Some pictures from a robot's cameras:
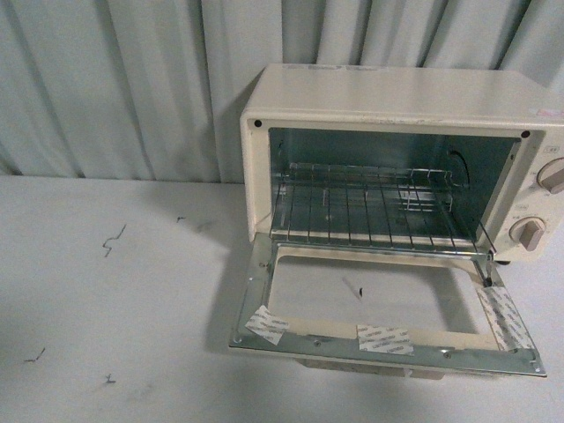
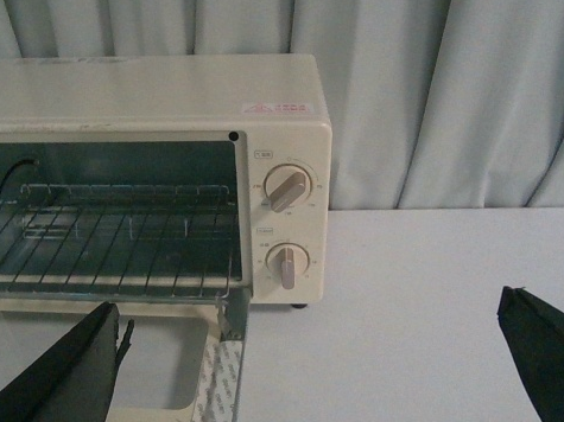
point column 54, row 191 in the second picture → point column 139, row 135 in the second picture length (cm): 23.6
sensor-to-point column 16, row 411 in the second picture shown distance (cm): 6.7
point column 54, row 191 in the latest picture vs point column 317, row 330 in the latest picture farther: point column 54, row 191 in the latest picture
